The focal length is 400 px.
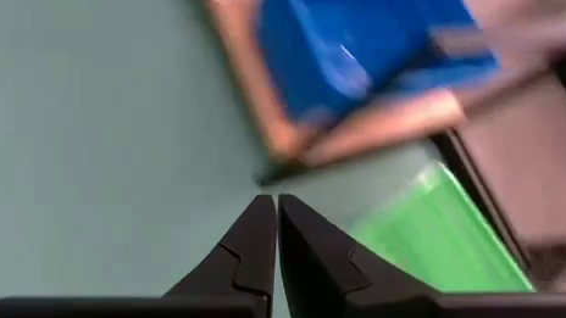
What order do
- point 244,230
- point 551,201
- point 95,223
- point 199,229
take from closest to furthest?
point 244,230 → point 95,223 → point 199,229 → point 551,201

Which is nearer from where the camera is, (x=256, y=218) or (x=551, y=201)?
(x=256, y=218)

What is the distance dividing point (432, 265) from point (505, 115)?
192.5 cm

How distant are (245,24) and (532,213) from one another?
1866 mm

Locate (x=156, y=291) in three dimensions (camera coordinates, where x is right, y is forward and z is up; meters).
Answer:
(-0.078, 0.240, -0.081)

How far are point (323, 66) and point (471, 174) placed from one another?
0.236 metres

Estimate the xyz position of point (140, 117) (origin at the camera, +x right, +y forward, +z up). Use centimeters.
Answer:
(-10.3, 27.9, 3.0)

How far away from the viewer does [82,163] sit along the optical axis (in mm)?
249

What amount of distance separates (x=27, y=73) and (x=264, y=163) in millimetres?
179

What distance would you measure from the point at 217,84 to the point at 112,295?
0.175 m

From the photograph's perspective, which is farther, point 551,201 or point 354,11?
point 551,201

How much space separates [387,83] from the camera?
0.231 metres

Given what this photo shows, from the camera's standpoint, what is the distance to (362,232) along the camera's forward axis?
1.052 ft

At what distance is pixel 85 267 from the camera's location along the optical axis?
0.746ft

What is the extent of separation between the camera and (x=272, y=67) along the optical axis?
288mm

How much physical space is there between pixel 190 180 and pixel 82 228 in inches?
3.03

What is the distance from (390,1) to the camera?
1.139 ft

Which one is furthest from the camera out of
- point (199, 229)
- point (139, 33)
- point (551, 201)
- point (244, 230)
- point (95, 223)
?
point (551, 201)

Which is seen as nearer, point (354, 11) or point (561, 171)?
point (354, 11)

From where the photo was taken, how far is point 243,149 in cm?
30.6

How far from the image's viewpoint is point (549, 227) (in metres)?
1.801

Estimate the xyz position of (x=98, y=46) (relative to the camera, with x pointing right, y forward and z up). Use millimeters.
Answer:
(-139, 286, 84)

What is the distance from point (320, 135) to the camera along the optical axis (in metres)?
0.269
